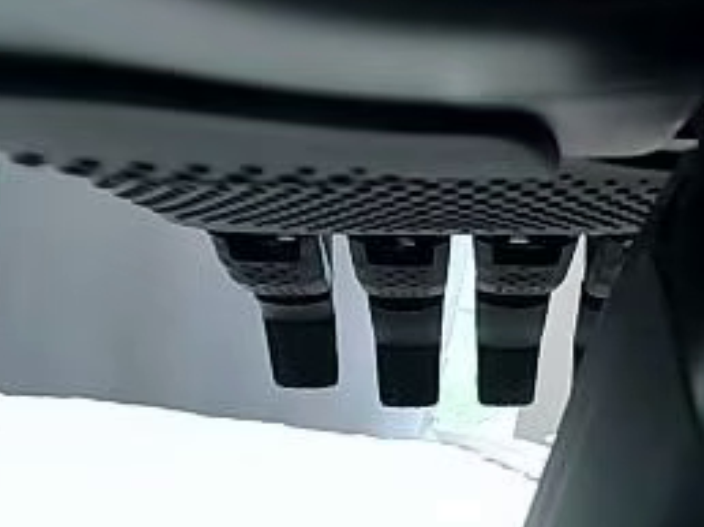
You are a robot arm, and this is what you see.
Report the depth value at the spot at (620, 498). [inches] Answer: ~2.5 in.
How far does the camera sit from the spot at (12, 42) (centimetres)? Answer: ~6.3 cm.
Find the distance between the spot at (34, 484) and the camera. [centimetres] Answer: ~67.5 cm.
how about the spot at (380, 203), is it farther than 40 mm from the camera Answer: Yes.
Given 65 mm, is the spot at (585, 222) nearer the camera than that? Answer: No.
